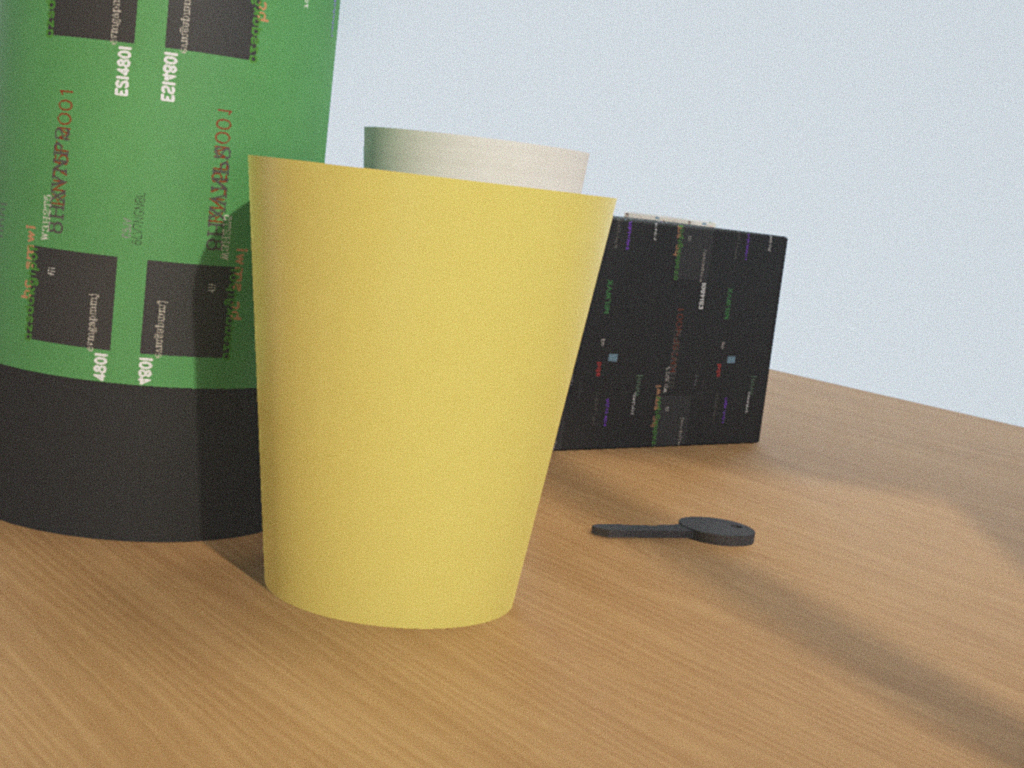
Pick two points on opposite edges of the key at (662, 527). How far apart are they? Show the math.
Physical size ~ 4.4 cm
Endpoints: (612, 524), (754, 534)
Apparent size = sqrt((754 - 612)**2 + (534 - 524)**2) = 142 px
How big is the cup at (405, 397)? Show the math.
Physical size ~ 10.0 cm
Endpoints: (379, 625), (432, 176)
Apparent size = sqrt((432 - 379)**2 + (625 - 176)**2) = 452 px
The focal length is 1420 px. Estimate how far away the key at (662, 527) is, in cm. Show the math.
Depth = focal length * physical size / apparent size = 1420 * 4.4 / 142 = 44.0 cm
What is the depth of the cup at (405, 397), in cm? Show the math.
Depth = focal length * physical size / apparent size = 1420 * 10.0 / 452 = 31.4 cm
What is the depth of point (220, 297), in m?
0.36
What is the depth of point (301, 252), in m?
0.30
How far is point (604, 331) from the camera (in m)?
0.56
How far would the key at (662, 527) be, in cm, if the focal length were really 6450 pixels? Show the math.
Depth = focal length * physical size / apparent size = 6450 * 4.4 / 142 = 199.9 cm
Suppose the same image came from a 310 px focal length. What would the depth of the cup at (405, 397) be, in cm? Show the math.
Depth = focal length * physical size / apparent size = 310 * 10.0 / 452 = 6.9 cm
